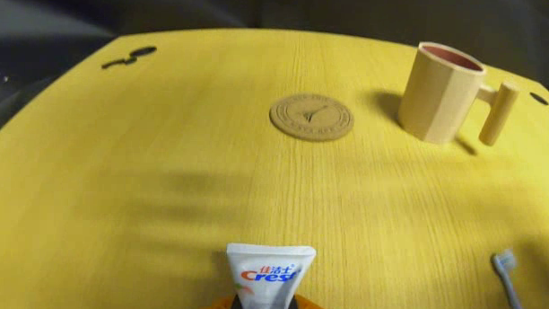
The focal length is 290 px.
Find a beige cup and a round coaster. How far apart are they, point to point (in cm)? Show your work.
Beige cup: at (441, 92), depth ≈ 24.4 cm
Round coaster: at (310, 118), depth ≈ 30.9 cm
Gap in the image plane ≈ 13.3 cm
Depth gap = 30.9 - 24.4 = 6.5 cm
Straight-line distance = √(gap in the image plane² + depth gap²) = √(13.3² + 6.5²) = 14.8 cm
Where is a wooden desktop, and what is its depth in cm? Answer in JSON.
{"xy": [99, 187], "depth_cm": 23.3}
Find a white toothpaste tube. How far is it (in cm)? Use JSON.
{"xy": [269, 270], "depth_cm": 13.4}
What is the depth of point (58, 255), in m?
0.179
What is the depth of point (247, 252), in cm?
14.5
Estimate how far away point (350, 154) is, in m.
0.272
